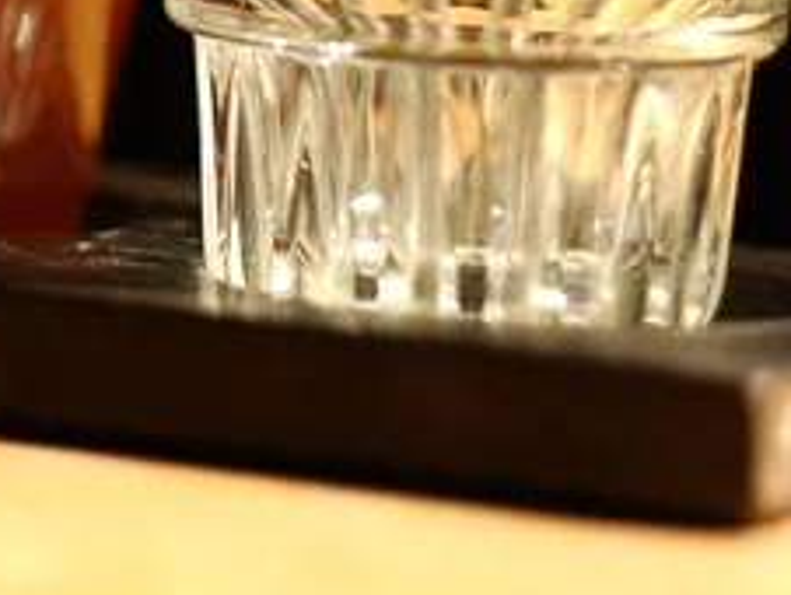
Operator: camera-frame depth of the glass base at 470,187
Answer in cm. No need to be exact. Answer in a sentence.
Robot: Along the camera's viewing axis, the glass base at 470,187 is 61 cm out.
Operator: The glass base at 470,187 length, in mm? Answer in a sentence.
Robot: The maximum extent of the glass base at 470,187 is roughly 61 mm.
